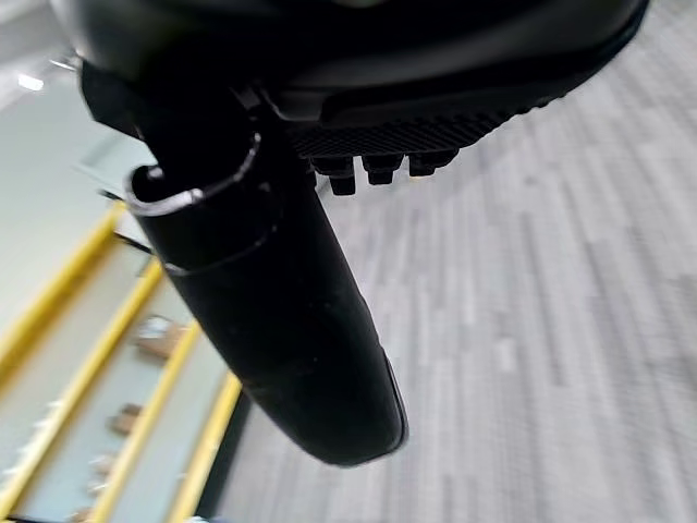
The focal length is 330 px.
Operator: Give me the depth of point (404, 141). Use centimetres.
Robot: 7.2 cm, roughly.
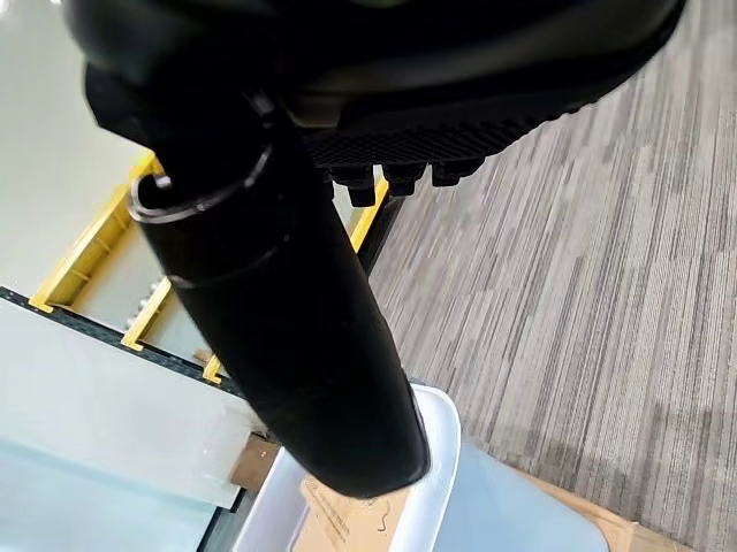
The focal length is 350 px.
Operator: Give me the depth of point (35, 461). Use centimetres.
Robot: 171.6 cm, roughly.
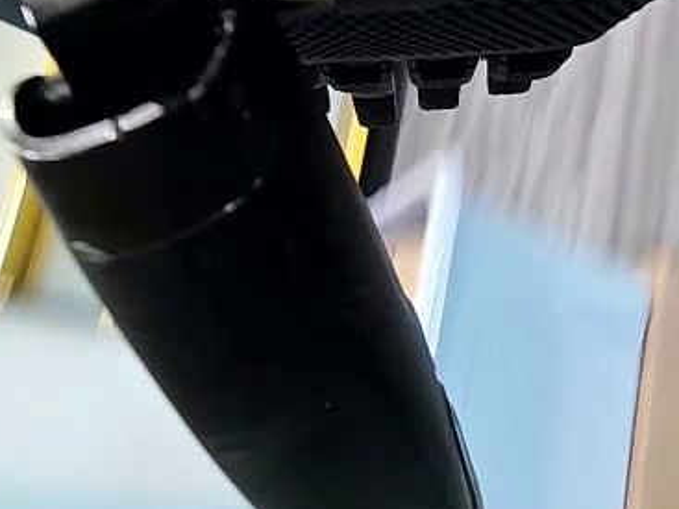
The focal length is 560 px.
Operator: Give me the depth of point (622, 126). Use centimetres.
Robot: 98.1 cm, roughly.
